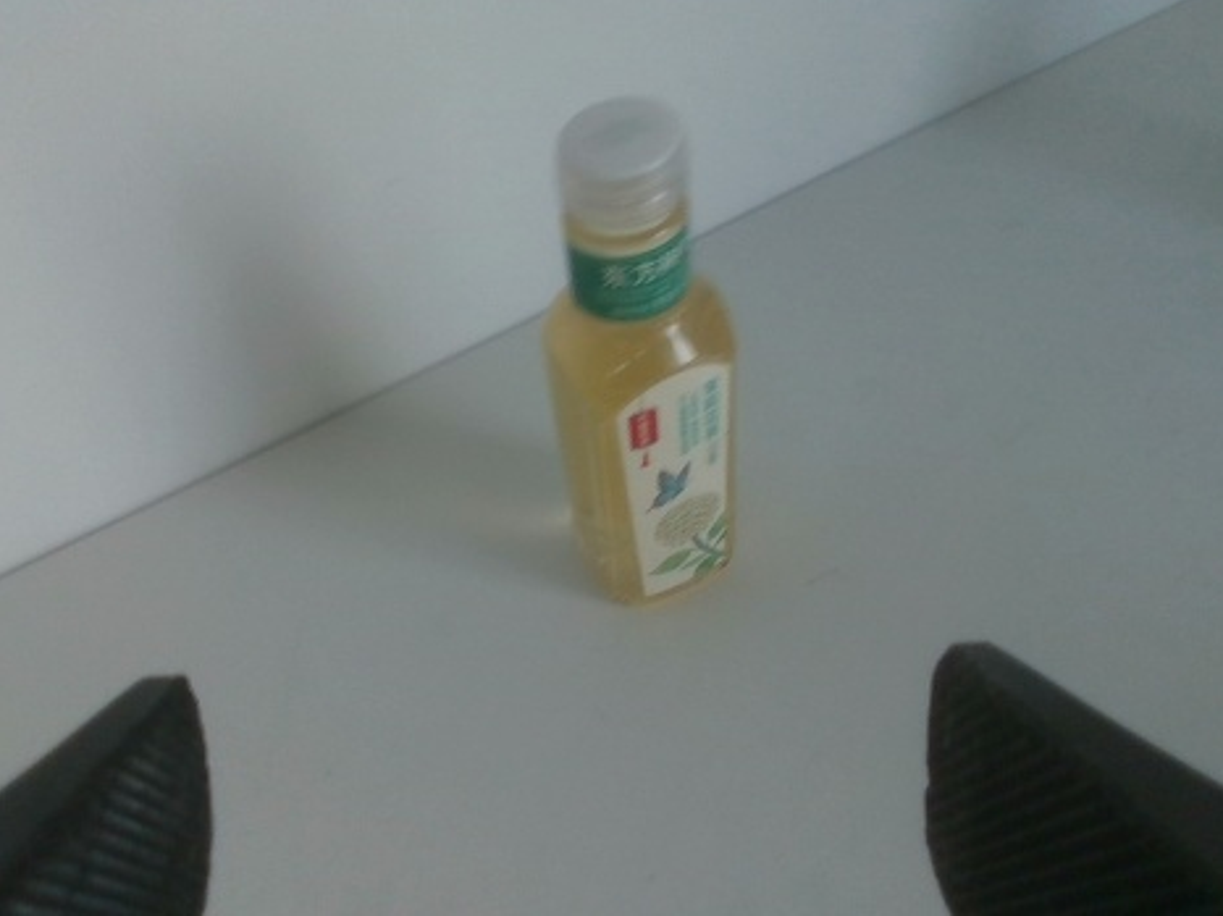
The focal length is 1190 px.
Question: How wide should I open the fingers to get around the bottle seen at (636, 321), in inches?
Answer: That'd be about 2.5 inches.

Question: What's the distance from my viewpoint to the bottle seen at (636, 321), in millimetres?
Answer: It's roughly 382 millimetres from the lens.

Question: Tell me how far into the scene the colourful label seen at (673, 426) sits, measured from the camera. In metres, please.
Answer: Approximately 0.411 metres.

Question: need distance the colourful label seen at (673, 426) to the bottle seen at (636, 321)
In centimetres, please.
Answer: Estimated: 4.7 centimetres.

